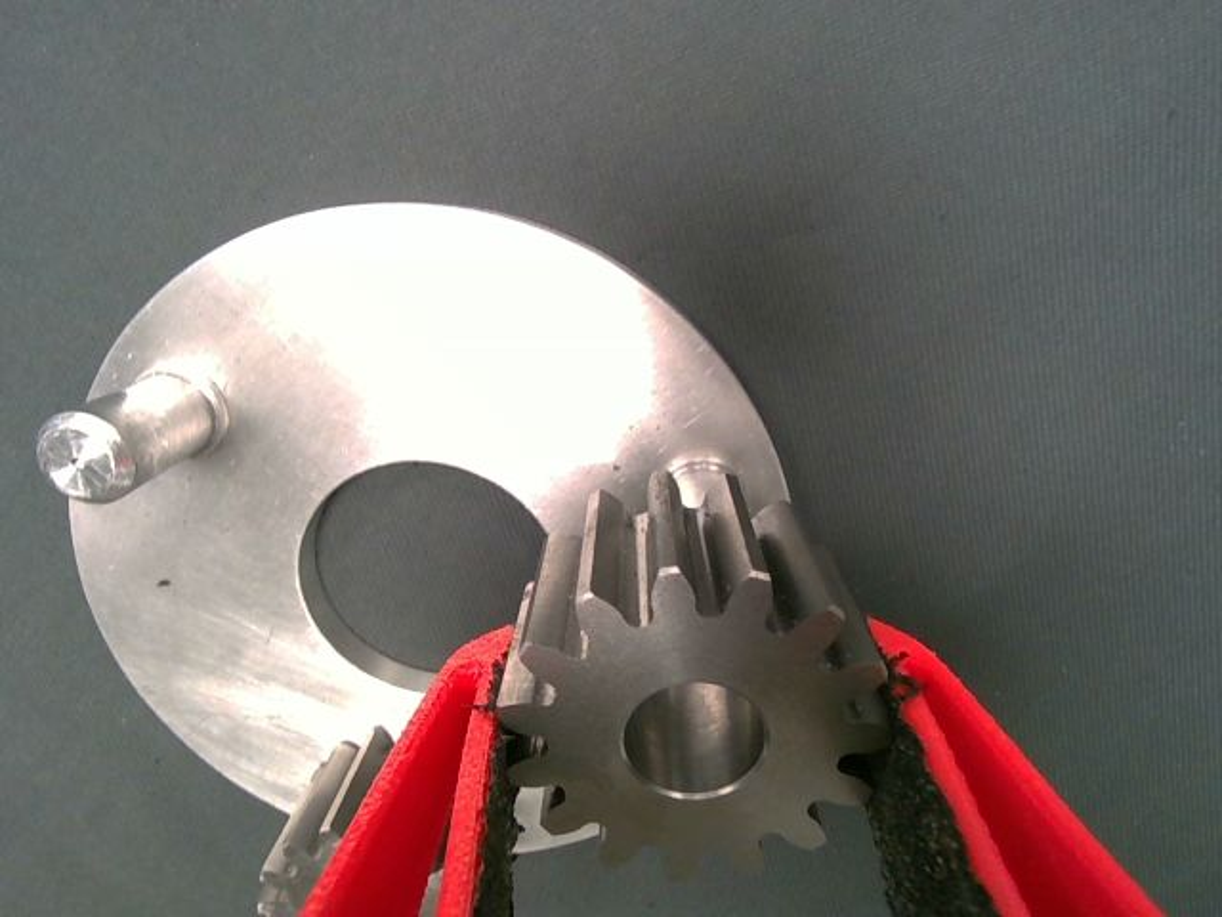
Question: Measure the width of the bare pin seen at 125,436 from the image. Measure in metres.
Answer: Around 0.014 m.

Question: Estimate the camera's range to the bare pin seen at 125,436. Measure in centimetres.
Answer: Around 10.1 cm.

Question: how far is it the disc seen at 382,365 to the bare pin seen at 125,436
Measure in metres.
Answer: Around 0.037 m.

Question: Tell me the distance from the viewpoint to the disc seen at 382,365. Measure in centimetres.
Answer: Around 11.8 cm.

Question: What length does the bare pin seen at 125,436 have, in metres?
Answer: Around 0.027 m.

